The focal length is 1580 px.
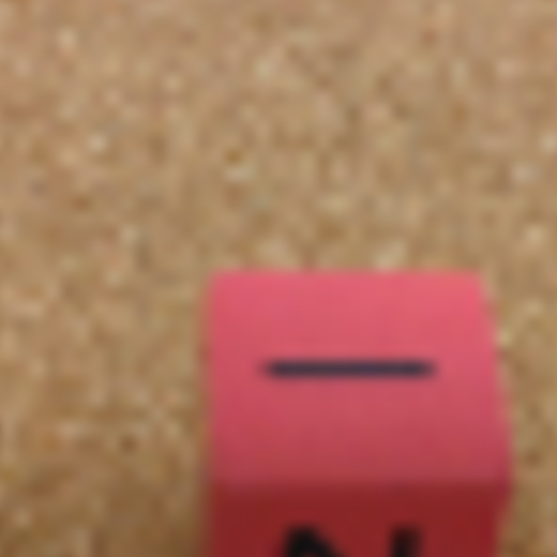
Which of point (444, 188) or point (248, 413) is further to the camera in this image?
point (444, 188)

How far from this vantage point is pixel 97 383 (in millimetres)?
201

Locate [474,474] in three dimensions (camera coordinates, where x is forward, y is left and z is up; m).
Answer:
(0.149, -0.019, -0.019)

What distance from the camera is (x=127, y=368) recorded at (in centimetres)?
20.2

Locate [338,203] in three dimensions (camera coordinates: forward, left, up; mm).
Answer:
(224, -9, 11)

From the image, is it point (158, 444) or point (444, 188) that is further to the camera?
point (444, 188)

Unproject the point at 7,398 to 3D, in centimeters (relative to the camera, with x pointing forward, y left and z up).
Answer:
(20.0, 3.4, -1.5)

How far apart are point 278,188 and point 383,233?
1.7 centimetres

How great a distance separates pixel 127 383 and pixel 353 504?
0.056 m

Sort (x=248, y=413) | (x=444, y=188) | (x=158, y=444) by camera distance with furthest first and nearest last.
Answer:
(x=444, y=188)
(x=158, y=444)
(x=248, y=413)

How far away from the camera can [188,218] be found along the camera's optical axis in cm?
21.9

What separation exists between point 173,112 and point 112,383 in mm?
51

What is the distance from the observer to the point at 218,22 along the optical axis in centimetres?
25.1

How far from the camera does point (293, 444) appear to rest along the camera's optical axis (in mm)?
152

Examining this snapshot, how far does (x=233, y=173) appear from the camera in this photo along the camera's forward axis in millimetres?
226

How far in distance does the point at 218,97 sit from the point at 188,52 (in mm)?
12

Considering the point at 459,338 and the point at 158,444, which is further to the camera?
the point at 158,444

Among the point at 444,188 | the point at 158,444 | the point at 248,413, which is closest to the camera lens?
the point at 248,413

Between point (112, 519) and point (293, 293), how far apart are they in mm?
43

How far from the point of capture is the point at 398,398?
155 mm

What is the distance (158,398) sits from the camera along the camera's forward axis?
199 millimetres

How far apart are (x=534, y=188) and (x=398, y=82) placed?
0.029 meters

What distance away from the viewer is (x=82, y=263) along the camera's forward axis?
213 millimetres
